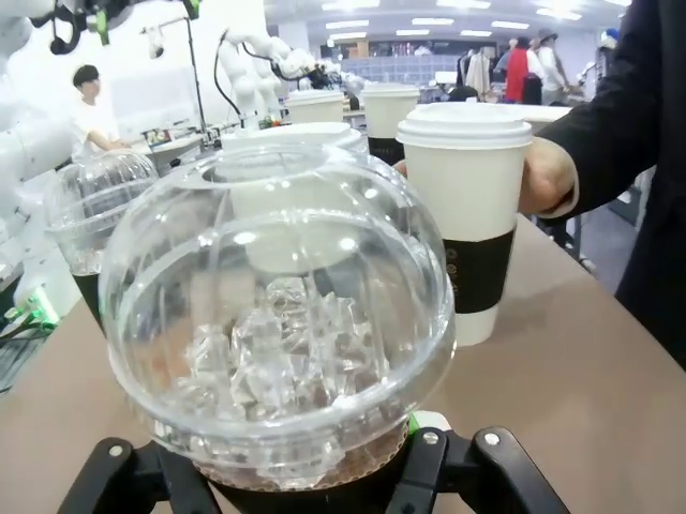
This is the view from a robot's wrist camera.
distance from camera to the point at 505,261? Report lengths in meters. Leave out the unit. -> 0.254
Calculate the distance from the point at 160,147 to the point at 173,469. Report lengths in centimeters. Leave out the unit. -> 227.4
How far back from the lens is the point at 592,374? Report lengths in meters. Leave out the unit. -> 0.235
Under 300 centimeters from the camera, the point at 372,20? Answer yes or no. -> no
